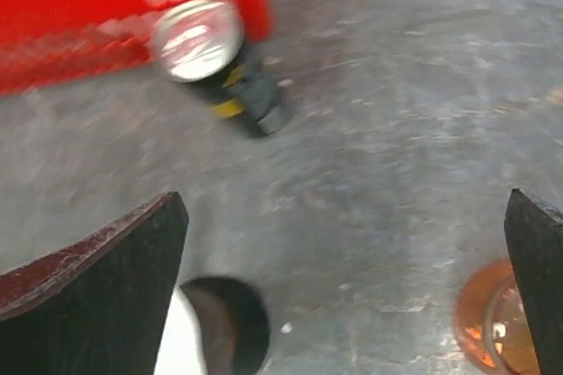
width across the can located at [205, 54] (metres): 0.050
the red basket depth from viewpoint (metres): 0.358
